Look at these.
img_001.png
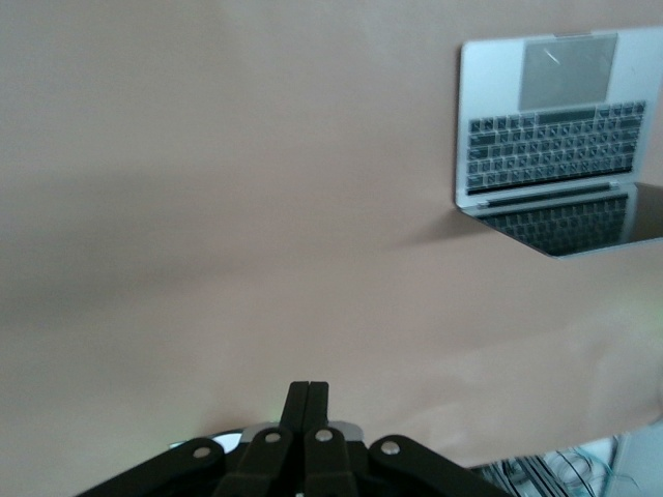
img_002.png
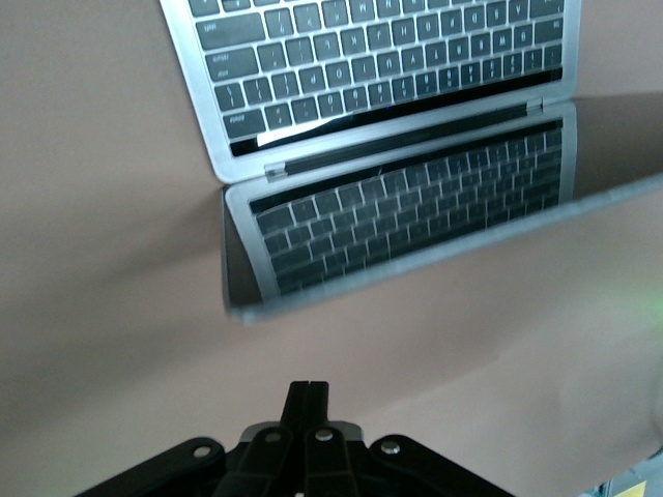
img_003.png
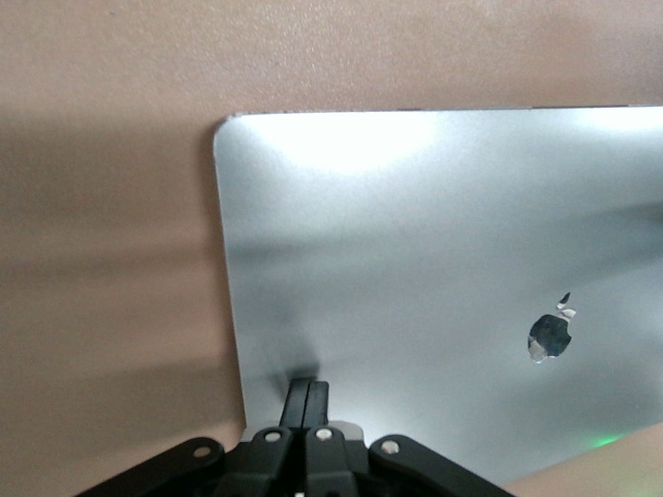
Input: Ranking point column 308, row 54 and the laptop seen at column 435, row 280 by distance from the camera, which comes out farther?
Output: The laptop seen at column 435, row 280
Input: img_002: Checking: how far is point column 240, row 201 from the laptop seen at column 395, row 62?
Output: Approx. 148 mm
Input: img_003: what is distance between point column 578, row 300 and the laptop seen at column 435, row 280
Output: Approx. 94 mm
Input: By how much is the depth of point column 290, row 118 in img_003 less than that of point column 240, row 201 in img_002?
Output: 147 mm
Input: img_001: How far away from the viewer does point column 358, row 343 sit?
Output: Approx. 627 mm
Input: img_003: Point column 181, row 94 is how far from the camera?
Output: Approx. 118 mm
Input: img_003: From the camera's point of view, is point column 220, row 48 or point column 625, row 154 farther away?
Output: Point column 625, row 154
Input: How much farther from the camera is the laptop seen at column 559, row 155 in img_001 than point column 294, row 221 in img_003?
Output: 425 mm
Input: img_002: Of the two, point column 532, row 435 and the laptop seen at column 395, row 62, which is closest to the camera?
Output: The laptop seen at column 395, row 62
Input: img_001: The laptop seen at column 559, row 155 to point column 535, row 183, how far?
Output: Approx. 50 mm
